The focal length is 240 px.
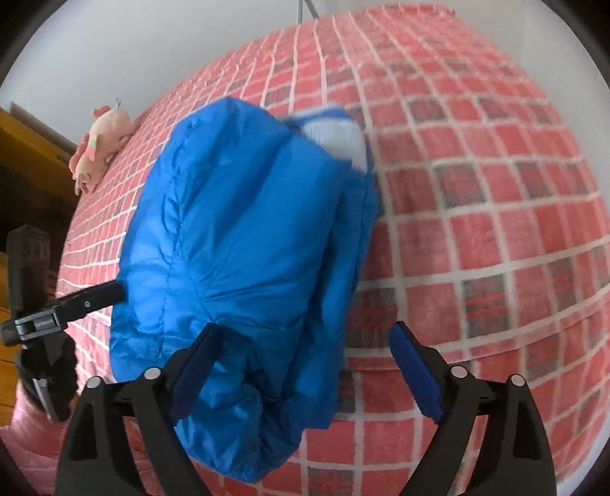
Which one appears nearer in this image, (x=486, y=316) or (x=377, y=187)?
(x=486, y=316)

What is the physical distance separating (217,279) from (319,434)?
0.15m

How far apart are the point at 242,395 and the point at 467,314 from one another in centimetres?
15.7

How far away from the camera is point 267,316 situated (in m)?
0.12

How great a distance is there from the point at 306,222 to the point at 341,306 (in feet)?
0.16

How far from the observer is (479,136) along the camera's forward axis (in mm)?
162

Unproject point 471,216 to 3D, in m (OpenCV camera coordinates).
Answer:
(0.136, -0.035, 0.153)

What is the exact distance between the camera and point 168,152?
0.15m

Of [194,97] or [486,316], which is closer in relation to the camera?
[486,316]

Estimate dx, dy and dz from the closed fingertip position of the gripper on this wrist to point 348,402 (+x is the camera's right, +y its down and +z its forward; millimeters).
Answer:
(33, 72, 24)

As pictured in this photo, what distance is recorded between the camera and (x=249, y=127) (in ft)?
0.45

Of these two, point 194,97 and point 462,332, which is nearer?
point 462,332

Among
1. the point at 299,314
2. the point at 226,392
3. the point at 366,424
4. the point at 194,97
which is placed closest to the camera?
the point at 226,392

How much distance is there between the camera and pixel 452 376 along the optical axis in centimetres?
6.2

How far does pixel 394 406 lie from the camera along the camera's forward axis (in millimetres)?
140

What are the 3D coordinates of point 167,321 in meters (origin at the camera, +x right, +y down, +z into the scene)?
(-0.087, 0.039, 0.128)

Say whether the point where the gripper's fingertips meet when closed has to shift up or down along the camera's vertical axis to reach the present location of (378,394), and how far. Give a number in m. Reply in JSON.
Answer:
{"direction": "down", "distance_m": 0.063}

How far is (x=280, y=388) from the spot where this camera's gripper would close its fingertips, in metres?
0.04

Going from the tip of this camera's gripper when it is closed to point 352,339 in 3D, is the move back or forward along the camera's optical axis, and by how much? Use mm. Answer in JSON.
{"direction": "forward", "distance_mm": 36}

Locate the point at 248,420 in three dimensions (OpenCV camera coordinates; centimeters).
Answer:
(-2.6, 7.5, 8.9)

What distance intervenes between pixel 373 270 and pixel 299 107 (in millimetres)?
226

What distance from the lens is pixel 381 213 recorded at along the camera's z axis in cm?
18.3

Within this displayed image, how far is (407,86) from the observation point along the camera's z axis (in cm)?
20.6

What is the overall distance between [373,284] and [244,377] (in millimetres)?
112

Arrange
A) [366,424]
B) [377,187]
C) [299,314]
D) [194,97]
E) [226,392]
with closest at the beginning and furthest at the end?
[226,392] < [299,314] < [366,424] < [377,187] < [194,97]

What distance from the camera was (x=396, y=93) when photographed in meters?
0.21

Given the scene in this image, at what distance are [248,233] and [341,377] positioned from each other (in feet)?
0.41
